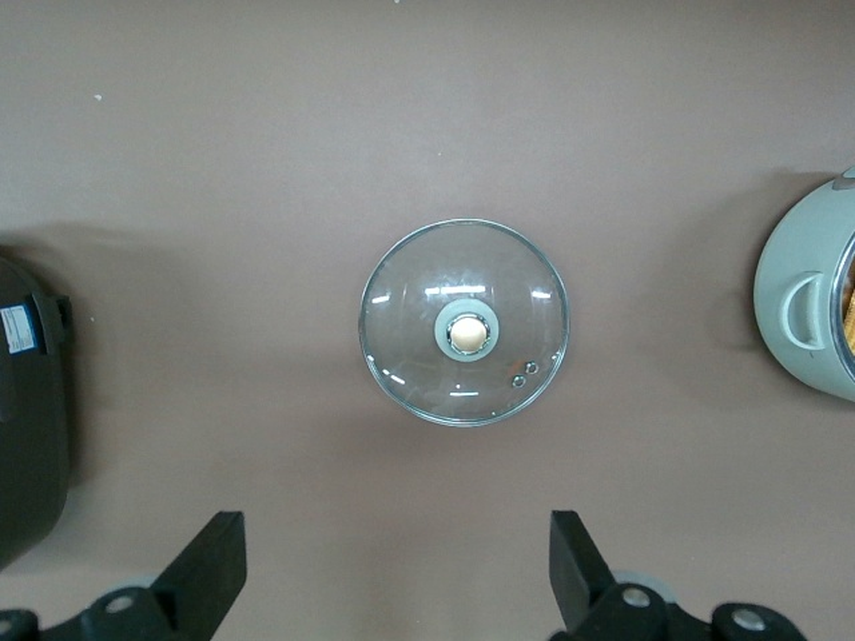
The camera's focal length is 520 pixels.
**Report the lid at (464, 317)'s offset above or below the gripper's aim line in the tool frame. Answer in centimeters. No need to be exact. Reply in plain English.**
The up/down offset of the lid at (464, 317) from the tool axis, in the tool frame, is 4 cm up.

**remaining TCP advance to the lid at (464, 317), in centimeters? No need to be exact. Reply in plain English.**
Ignoring sideways offset, the lid at (464, 317) is ahead of the fingertips along the tool axis by 39 cm.

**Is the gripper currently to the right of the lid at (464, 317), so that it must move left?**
No

